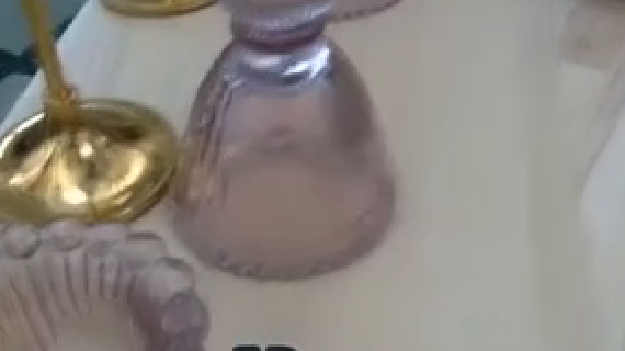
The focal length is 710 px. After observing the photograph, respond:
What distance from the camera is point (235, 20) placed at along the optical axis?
202 millimetres

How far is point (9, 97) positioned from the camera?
196.5 cm

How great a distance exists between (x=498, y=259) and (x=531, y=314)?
22 mm

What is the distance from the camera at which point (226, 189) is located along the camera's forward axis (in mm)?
220

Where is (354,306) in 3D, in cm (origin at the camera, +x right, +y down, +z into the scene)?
(1.2, 3.8, 20.9)

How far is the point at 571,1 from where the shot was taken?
67.5 cm

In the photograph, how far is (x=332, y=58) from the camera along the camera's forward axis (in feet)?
0.709

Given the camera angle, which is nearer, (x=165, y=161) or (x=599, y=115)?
(x=165, y=161)

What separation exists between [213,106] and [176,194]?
0.036 metres

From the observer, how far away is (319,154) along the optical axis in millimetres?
221

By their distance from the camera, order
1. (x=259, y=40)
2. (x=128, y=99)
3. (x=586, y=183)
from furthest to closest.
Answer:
(x=586, y=183) > (x=128, y=99) > (x=259, y=40)

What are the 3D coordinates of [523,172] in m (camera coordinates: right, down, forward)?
(0.070, 0.000, 0.257)

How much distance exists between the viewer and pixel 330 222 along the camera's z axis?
226mm

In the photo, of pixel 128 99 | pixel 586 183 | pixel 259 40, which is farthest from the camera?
pixel 586 183

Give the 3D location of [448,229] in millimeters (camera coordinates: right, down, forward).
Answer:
(42, 18, 235)

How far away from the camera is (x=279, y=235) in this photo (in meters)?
0.222

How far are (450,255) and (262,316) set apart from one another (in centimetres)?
6.3

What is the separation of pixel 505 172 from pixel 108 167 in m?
0.136

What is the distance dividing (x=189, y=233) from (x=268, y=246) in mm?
26

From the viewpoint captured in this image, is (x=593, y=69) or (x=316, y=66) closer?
(x=316, y=66)

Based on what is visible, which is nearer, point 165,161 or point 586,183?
point 165,161

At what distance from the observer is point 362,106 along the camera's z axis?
0.755 ft

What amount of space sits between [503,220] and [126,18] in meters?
0.201
